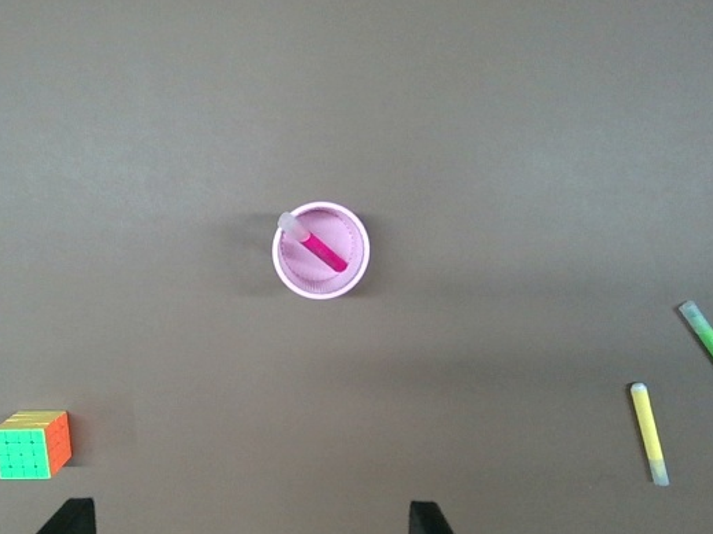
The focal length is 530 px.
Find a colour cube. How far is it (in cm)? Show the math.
Location: (32, 442)
Edges: (31, 411), (31, 478)
Span in the image = 478 - 411 = 67 px
Physical span ≈ 7.8 cm
Depth = focal length · physical span / span in the image = 530 · 7.8 / 67 = 61.7 cm
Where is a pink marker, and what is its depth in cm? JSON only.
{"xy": [289, 224], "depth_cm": 47.5}
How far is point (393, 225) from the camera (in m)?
0.58
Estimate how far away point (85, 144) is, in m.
0.57
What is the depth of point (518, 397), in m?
0.61
